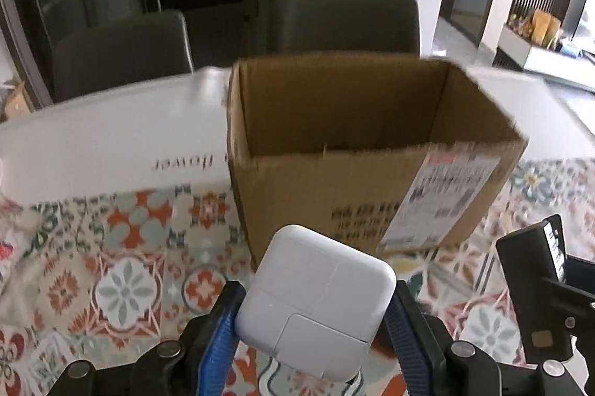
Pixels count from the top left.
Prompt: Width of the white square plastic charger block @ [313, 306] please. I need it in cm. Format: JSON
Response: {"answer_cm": 4}

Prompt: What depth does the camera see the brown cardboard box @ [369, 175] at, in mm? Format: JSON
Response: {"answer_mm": 218}

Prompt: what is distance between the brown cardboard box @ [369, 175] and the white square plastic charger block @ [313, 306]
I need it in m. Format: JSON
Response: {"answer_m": 0.14}

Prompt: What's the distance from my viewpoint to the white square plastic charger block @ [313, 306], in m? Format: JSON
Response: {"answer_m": 0.10}

